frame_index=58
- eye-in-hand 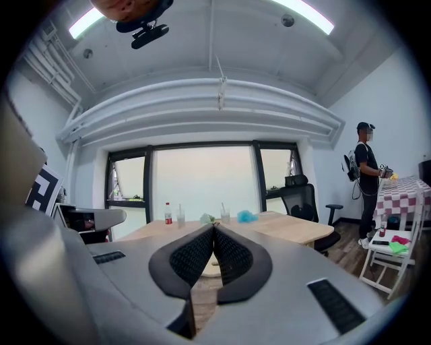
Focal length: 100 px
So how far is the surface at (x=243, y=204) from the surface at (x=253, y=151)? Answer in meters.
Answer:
0.83 meters
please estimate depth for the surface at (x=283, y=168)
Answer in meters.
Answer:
1.71 meters
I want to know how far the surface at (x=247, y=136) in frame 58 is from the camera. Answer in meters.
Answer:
1.42 meters
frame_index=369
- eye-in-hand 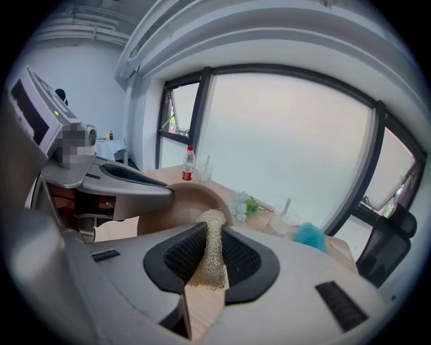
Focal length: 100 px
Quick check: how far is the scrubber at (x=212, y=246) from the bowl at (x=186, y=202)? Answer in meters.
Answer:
0.06 meters
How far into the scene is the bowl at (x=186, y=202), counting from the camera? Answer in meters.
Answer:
0.13 meters
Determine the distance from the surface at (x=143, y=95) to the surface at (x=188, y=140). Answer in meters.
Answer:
1.19 meters
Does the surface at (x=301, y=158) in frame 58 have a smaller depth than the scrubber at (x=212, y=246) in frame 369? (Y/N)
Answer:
N
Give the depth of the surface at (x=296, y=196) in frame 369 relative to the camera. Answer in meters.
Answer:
0.72 meters
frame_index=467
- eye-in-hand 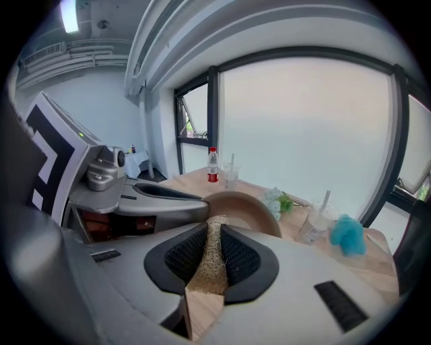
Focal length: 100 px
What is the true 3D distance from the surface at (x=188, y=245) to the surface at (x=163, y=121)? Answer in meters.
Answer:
1.80 meters
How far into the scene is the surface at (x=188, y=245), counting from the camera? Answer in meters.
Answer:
0.07 meters
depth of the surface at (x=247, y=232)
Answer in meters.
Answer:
0.08 meters
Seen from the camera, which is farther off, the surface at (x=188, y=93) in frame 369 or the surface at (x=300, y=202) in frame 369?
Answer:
the surface at (x=188, y=93) in frame 369
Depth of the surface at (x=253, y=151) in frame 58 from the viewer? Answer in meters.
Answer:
1.55 meters
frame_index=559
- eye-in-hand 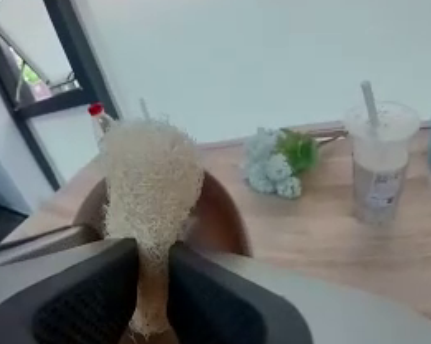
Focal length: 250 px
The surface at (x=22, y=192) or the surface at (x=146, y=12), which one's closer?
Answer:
the surface at (x=146, y=12)
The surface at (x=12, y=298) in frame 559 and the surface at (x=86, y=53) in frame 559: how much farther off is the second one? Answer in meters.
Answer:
0.87 meters
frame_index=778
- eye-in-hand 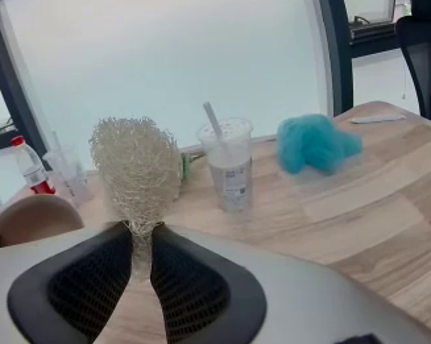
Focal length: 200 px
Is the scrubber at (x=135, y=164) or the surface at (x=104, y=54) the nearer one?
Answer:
the scrubber at (x=135, y=164)
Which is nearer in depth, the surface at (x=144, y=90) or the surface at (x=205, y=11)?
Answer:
the surface at (x=205, y=11)
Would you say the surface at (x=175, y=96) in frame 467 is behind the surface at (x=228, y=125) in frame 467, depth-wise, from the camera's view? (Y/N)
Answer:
Y
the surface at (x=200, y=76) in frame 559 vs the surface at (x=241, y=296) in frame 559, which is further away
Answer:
the surface at (x=200, y=76) in frame 559
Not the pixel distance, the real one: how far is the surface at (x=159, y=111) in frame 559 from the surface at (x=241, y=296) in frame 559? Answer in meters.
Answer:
1.10 meters
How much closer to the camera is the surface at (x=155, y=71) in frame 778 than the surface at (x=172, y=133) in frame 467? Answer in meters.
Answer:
0.83 meters
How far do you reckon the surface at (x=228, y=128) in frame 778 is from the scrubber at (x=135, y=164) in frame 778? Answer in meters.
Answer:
0.26 meters
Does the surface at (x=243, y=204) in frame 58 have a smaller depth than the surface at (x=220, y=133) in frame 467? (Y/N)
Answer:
N
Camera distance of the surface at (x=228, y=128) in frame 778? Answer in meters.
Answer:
0.33 meters
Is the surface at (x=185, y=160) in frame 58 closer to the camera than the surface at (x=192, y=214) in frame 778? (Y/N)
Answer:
N
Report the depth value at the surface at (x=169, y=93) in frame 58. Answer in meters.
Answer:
0.80 meters
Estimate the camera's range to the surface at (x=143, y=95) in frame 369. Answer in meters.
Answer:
1.18 meters
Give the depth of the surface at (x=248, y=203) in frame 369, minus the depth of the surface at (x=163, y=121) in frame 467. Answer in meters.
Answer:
-0.99 meters
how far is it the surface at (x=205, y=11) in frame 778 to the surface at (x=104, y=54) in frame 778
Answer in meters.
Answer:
0.50 meters
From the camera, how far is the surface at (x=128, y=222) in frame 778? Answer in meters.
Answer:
0.10 meters
